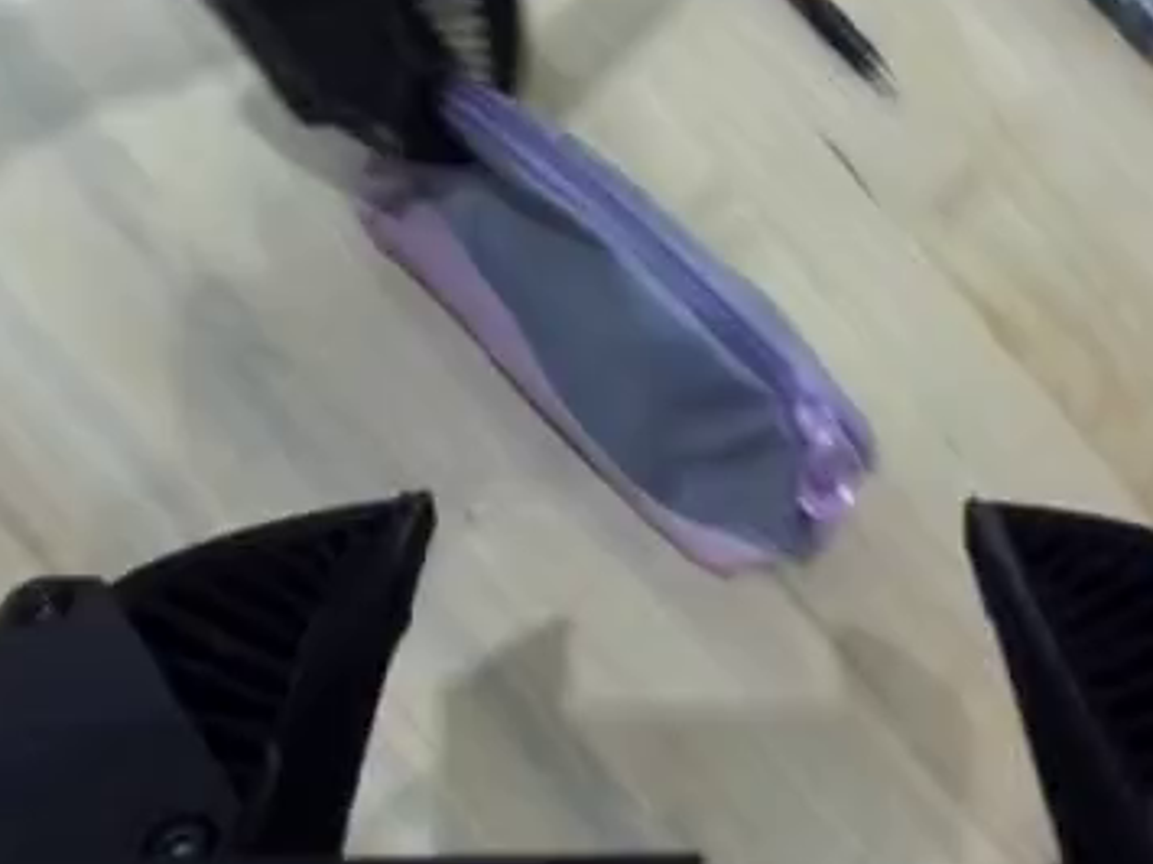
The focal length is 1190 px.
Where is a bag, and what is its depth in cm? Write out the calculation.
Location: (605, 336)
Opposite edges: (457, 169), (829, 528)
Size in pixels = sqrt((829 - 457)^2 + (528 - 169)^2) = 517 px
Physical size ≈ 17.9 cm
Depth = focal length * physical size / size in pixels = 1190 * 17.9 / 517 = 41.2 cm
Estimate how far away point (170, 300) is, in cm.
46.0
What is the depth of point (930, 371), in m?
0.485
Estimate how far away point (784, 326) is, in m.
0.391
